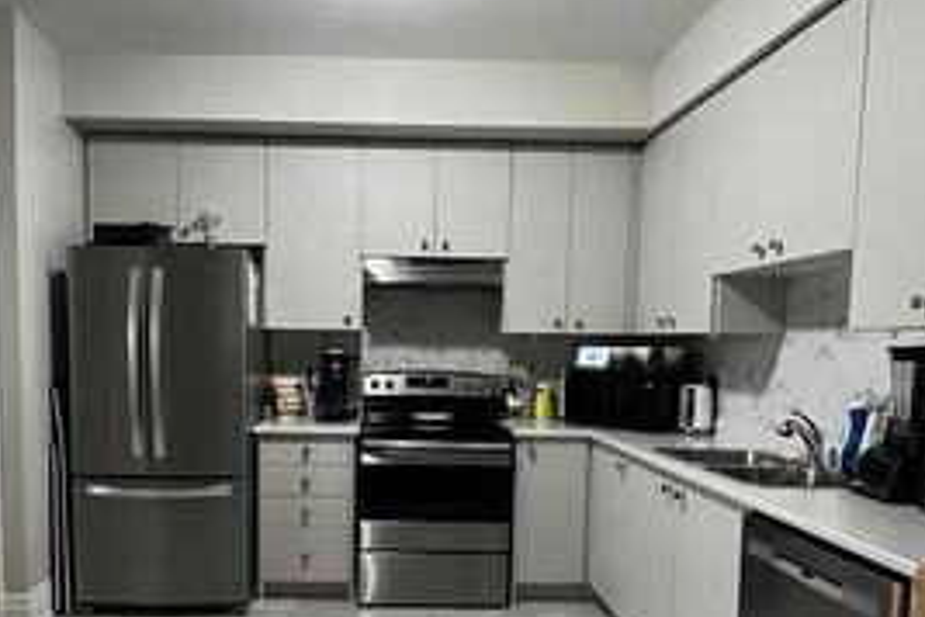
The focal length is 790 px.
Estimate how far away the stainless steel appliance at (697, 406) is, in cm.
384.6
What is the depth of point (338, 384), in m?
4.29
